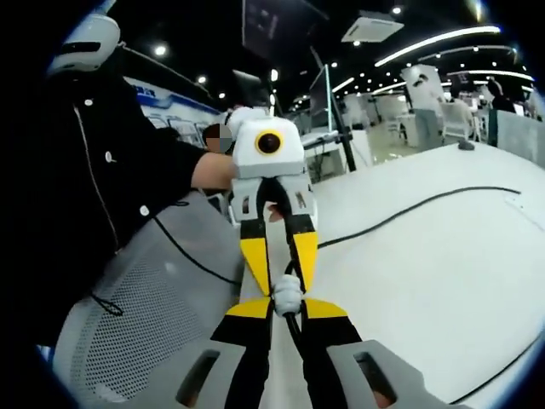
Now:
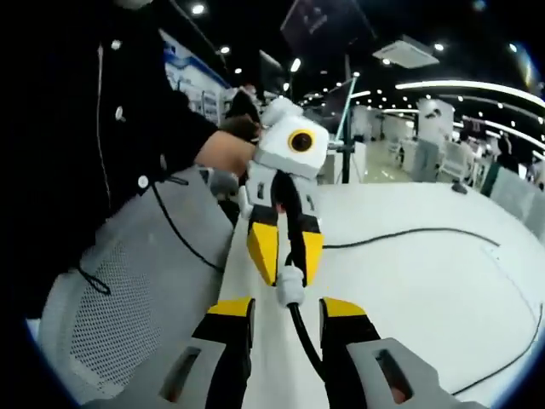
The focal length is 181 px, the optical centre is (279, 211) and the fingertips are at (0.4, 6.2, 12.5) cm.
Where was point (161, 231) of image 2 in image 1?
[171, 257]
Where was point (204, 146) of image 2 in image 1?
[195, 170]
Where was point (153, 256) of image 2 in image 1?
[166, 280]
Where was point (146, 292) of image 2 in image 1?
[162, 314]
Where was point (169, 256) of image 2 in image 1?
[183, 278]
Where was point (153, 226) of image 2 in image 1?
[163, 253]
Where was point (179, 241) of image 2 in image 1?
[190, 263]
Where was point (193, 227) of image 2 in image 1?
[204, 248]
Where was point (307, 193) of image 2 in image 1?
[297, 191]
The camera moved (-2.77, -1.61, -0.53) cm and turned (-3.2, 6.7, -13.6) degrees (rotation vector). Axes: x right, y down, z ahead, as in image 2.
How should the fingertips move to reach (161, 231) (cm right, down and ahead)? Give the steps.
Match in image 1: (171, 257)
Lens distortion: large, but it mostly cancels out here
Corrected for the turn = (171, 257) rotated by (3.2, -6.7, 13.6) degrees = (134, 219)
Parallax in x = 134 - 161 = -27 px
Pixels from centre = 134 - 279 = -145 px
Depth = (focal length * move right - pixels from centre * move ahead) / parallax = (181 * (-2.77) - (-145) * (-0.53)) / (-27) = (-501.37 - 76.85) / (-27) = -578.22 / (-27) = 21.4 cm
Right of the camera ≈ -16.6 cm
Down from the camera ≈ 2.8 cm
Offset = (right, down, depth) - fingertips = (-16.6, 2.8, 21.4) - (0.4, 6.2, 12.5) = (-17.0, -3.4, 8.9) cm
Between the fingers? no
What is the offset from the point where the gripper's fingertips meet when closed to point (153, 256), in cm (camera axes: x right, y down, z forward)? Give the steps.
Match in image 1: (166, 280)
Lens distortion: too large to triangulate
Depth ≈ 18.3 cm
Right of the camera ≈ -15.9 cm
Down from the camera ≈ 5.6 cm
Offset = (right, down, depth) - fingertips = (-15.9, 5.6, 18.3) - (0.4, 6.2, 12.5) = (-16.3, -0.6, 5.8) cm
Between the fingers? no
